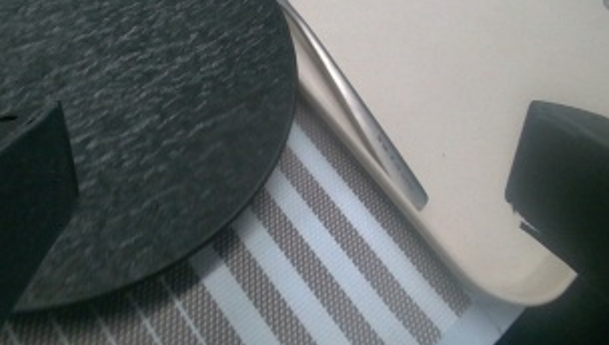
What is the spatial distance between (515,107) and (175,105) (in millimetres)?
186

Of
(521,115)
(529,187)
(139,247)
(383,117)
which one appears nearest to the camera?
(529,187)

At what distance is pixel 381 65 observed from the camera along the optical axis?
0.239 m

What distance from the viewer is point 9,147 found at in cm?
6.2

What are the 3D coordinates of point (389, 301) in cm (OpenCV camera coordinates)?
(3.5, 5.3, 18.5)

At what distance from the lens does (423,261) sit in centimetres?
19.7

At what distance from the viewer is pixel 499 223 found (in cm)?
21.6

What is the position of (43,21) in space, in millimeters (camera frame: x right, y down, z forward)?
(-117, -68, 181)

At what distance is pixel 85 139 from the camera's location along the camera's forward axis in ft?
0.540

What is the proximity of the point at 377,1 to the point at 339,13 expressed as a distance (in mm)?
29

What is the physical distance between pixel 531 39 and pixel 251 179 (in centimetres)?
21.6

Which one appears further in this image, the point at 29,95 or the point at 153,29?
the point at 153,29

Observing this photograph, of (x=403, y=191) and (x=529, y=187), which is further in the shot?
(x=403, y=191)

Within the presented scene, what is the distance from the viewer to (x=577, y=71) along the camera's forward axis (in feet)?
0.919

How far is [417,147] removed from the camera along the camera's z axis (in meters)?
0.221

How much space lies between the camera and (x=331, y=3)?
24.9cm

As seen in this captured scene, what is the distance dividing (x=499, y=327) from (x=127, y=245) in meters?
0.157
